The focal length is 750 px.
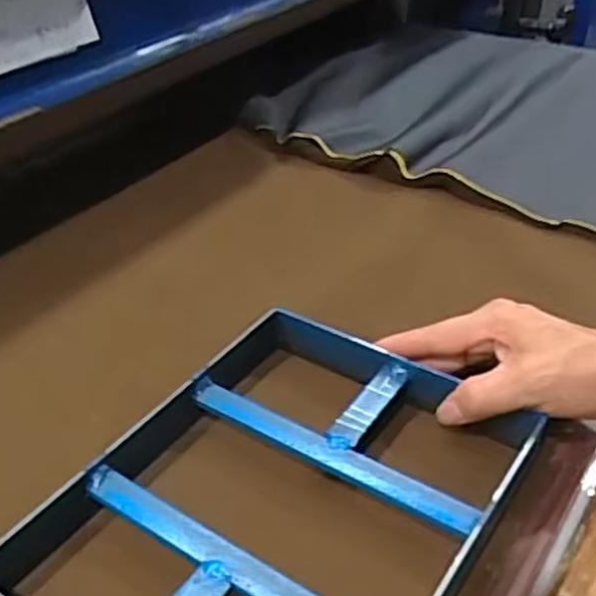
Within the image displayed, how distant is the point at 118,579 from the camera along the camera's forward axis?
0.38 metres

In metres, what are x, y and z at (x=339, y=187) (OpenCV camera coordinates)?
(0.039, -0.108, 0.749)

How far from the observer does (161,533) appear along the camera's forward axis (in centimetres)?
38.2

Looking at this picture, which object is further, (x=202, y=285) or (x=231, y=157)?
(x=231, y=157)

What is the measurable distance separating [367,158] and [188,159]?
0.18m

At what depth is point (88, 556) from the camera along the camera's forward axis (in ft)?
1.29

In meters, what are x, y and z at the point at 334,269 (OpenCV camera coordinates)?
(0.032, -0.025, 0.686)

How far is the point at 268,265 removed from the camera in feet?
2.24

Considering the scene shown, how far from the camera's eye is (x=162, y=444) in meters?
0.47

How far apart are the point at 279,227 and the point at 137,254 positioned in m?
0.14

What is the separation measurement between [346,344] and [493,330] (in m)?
0.10

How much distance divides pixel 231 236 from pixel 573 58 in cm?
59.5

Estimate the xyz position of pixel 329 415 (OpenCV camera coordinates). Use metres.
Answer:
(0.020, 0.077, 0.486)

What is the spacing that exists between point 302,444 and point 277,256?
0.918 ft

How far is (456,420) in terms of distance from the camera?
457 millimetres

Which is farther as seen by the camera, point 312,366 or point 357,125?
point 357,125

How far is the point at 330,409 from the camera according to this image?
0.49m

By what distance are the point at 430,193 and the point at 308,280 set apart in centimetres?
14.7

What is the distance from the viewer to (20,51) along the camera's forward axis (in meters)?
0.60

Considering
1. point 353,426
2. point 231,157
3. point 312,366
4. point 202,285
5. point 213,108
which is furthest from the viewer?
point 213,108

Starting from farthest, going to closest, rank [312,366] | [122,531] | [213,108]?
[213,108]
[312,366]
[122,531]

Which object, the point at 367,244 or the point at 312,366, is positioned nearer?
the point at 312,366

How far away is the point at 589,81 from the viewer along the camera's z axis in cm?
96.3
